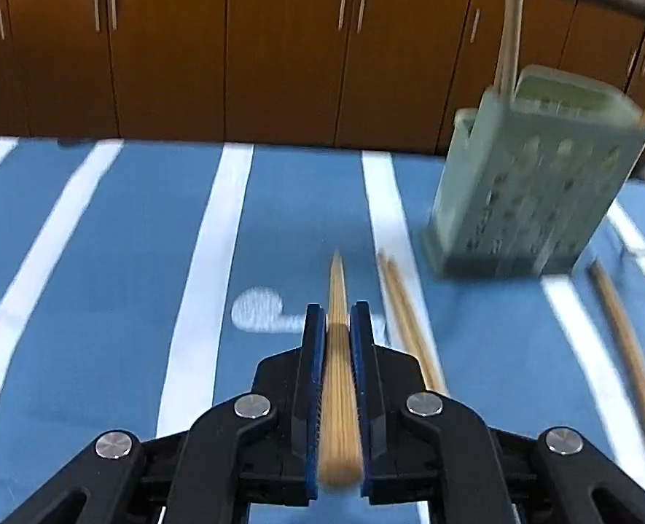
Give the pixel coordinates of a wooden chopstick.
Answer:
[337, 387]

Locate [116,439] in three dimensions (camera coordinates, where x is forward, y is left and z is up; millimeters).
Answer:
(72, 37, -33)

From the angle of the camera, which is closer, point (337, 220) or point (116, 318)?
point (116, 318)

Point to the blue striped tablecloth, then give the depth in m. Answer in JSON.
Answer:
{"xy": [84, 314], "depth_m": 0.261}

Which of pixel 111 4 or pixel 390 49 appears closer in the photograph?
pixel 111 4

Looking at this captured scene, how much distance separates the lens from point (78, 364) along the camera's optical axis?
0.772 feet

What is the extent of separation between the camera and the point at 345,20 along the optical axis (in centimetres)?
121.7

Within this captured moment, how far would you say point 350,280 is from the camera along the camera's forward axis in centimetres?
31.2

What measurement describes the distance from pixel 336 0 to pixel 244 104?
17.75 inches

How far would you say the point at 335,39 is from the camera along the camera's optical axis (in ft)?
4.137

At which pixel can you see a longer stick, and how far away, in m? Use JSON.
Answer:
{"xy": [639, 387], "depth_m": 0.250}

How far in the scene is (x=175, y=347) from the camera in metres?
0.255

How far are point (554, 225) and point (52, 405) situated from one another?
34.5cm

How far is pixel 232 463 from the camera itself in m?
0.069

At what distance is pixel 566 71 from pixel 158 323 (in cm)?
166.1

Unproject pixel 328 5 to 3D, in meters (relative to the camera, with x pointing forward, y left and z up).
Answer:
(1.178, -0.013, 0.754)

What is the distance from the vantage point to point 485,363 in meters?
0.268

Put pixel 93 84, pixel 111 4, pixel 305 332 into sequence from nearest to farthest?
pixel 305 332 < pixel 111 4 < pixel 93 84

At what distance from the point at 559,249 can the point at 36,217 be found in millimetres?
416

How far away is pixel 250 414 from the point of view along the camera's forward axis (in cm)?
8.0

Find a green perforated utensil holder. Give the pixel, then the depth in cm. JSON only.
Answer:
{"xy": [528, 197], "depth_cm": 27.0}
